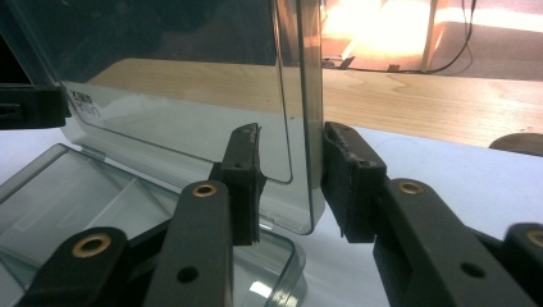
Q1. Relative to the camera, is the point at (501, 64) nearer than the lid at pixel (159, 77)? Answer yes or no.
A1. no

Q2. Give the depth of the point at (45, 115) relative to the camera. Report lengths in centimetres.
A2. approximately 16.7 centimetres

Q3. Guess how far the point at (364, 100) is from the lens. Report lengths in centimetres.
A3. approximately 24.5 centimetres

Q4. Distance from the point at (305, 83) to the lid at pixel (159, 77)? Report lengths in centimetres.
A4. approximately 9.5 centimetres

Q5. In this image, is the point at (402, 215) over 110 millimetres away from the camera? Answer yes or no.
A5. no

